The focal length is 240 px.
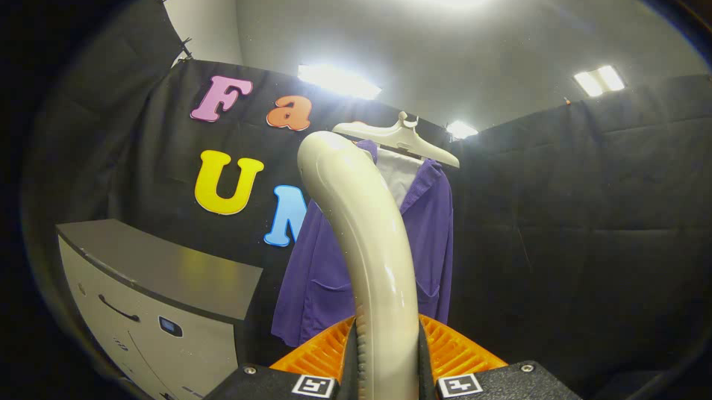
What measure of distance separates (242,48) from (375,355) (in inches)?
130.64

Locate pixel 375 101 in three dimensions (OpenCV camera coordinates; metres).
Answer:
(0.099, -0.680, 1.366)

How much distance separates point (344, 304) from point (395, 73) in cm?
289.9

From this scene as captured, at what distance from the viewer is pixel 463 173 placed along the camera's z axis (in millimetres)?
1270

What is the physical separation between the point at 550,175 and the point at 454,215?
1.920 ft

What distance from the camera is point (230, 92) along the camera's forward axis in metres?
1.029

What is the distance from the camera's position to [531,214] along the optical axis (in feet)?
2.496

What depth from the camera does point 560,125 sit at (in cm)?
70.0

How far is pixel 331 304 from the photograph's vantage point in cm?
50.0

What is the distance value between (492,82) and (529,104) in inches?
25.24

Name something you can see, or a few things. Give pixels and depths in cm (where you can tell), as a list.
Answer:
- purple jacket [320,268]: 51.3 cm
- white shirt [398,175]: 62.8 cm
- beige curved steamer handle [369,260]: 11.5 cm
- grey cabinet-like machine [157,306]
- pale hanger [401,139]

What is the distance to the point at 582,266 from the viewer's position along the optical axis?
0.481 m

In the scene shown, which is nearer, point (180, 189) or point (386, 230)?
point (386, 230)

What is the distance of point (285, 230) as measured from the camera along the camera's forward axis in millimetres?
1058

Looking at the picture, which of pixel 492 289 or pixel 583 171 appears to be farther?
pixel 492 289

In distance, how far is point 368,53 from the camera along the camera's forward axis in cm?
224.1

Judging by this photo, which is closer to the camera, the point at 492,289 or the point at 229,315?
the point at 229,315

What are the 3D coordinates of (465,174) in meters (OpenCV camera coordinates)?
(0.600, -0.170, 1.252)
